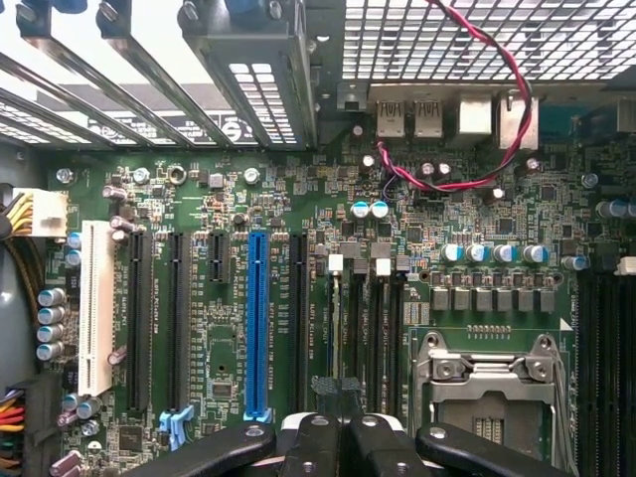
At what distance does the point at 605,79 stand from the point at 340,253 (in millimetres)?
137

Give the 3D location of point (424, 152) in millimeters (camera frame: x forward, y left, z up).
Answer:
(201, -55, 47)

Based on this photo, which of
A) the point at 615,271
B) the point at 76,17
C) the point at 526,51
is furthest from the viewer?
the point at 615,271

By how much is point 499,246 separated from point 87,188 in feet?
0.71

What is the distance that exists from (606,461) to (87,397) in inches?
10.52

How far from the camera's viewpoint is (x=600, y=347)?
195mm

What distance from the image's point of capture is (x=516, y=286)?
0.652ft

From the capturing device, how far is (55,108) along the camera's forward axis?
15.0 cm

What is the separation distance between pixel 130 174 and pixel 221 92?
0.11 meters

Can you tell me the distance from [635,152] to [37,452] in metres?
0.34

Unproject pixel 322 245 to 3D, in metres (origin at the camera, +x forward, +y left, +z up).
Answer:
(0.203, -0.003, -0.001)

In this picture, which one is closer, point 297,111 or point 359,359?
point 297,111

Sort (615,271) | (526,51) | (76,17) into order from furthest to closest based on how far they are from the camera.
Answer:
1. (615,271)
2. (526,51)
3. (76,17)

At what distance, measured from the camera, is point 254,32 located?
0.09 m

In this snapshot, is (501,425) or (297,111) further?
(501,425)

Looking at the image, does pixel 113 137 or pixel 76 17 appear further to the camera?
pixel 113 137

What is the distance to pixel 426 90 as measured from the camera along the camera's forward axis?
17.4 centimetres

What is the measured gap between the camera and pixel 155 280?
206mm

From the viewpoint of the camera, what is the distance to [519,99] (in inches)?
6.77

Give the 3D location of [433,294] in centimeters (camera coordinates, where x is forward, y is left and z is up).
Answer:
(19.7, -5.9, -2.6)

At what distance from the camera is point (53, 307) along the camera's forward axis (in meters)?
0.20

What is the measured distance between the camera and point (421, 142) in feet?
0.65

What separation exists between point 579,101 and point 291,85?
0.14 meters
